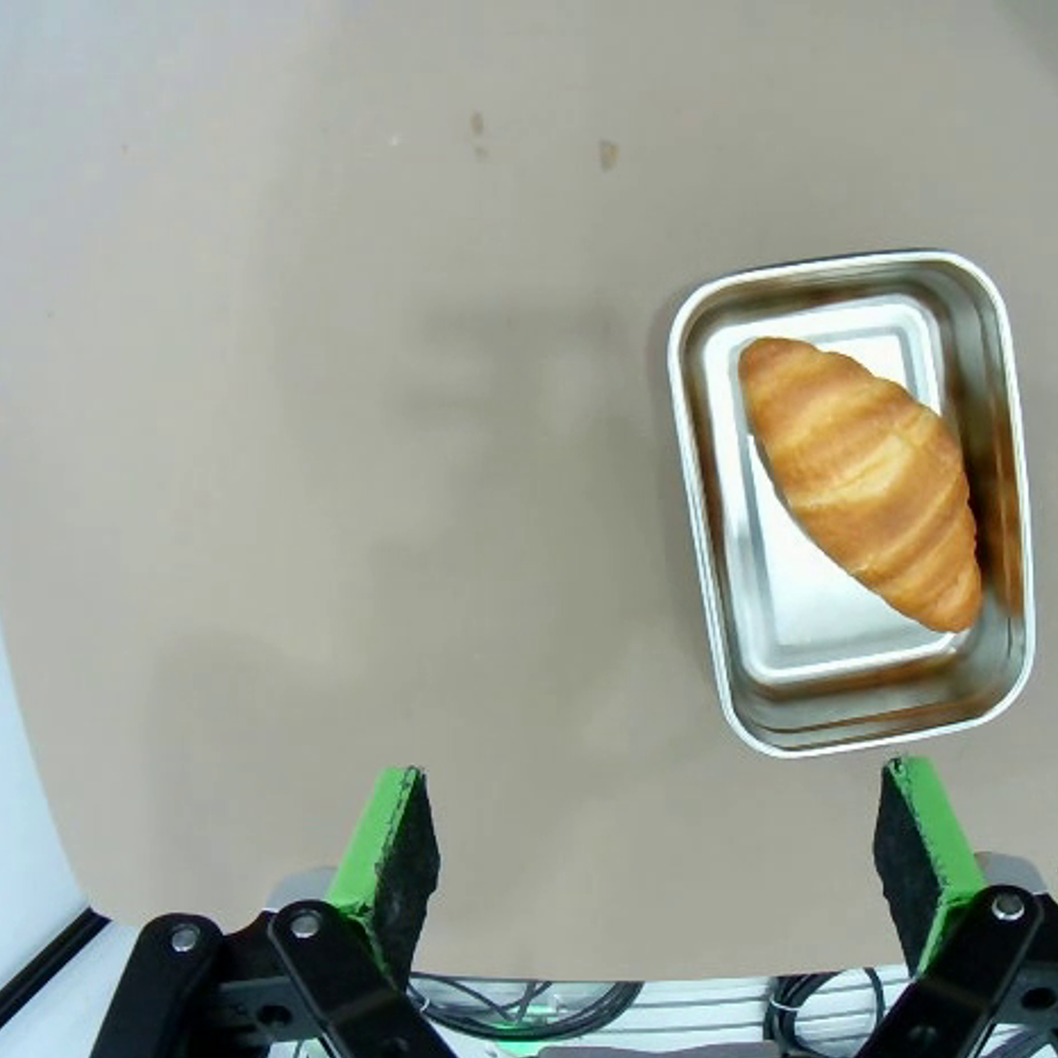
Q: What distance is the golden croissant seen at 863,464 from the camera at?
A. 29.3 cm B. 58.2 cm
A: A
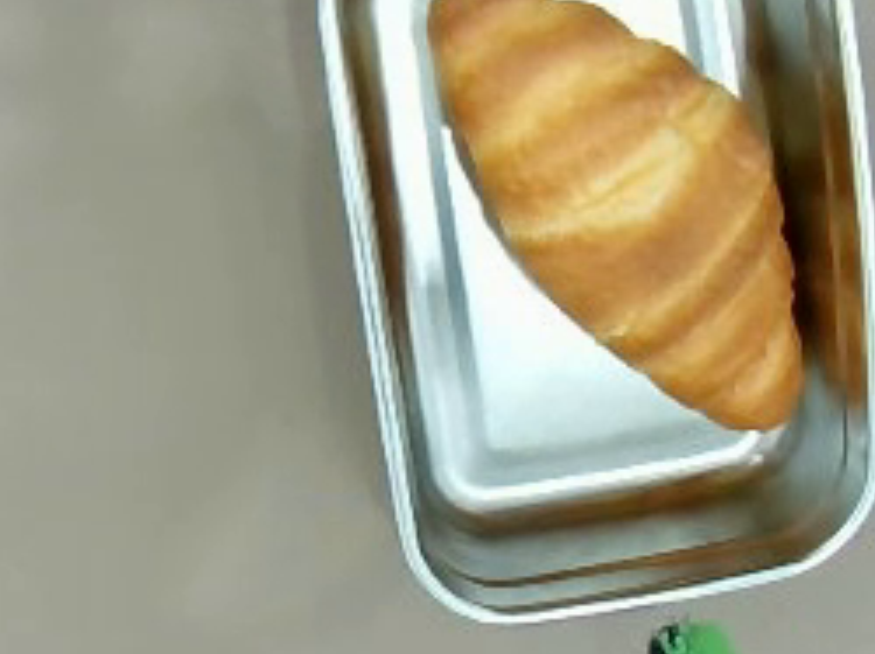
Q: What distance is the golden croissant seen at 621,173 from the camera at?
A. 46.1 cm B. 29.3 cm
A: B
